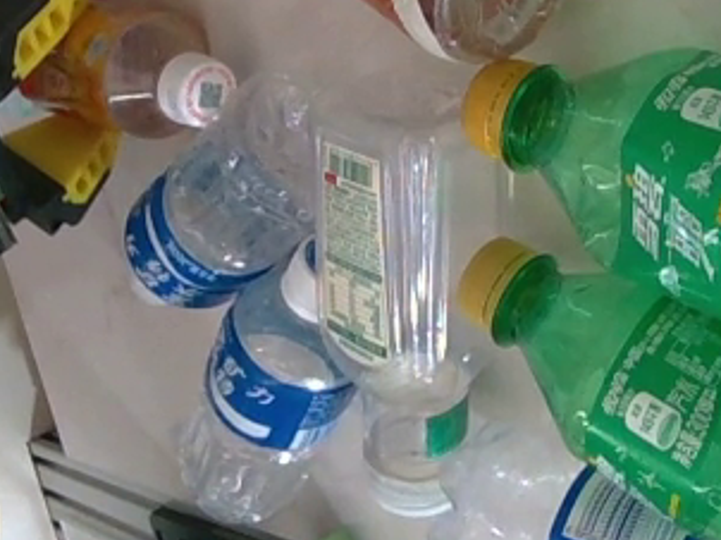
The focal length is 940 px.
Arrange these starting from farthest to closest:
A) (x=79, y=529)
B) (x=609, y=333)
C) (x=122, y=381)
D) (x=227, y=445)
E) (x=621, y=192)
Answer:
1. (x=79, y=529)
2. (x=122, y=381)
3. (x=227, y=445)
4. (x=609, y=333)
5. (x=621, y=192)

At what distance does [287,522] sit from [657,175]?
0.36 m

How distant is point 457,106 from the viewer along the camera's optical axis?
0.29m

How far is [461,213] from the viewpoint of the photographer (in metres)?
0.30

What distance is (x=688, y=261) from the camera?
0.22 m

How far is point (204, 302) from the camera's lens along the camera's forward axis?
410mm

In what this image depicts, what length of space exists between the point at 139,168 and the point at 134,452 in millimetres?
228

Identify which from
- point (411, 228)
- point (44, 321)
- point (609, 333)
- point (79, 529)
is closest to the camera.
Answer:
point (609, 333)

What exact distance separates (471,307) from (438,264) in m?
0.02

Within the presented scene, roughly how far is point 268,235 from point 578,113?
17.4cm

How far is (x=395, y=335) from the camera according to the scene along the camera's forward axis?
1.020 feet

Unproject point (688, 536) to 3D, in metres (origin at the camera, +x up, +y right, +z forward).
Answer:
(-0.075, 0.094, 0.276)

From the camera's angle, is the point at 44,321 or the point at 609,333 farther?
the point at 44,321

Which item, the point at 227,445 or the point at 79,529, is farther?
the point at 79,529

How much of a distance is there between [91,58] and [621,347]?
26.8cm

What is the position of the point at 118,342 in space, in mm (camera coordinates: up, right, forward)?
(-46, -156, 617)

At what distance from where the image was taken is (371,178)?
28.8 centimetres

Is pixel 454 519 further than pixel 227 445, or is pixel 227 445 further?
pixel 227 445

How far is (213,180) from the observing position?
371 millimetres

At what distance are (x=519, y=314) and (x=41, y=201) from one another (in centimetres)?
24.9

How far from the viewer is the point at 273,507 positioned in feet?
1.50

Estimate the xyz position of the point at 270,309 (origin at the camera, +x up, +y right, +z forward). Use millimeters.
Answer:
(-15, -35, 376)

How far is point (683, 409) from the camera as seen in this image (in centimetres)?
23.9
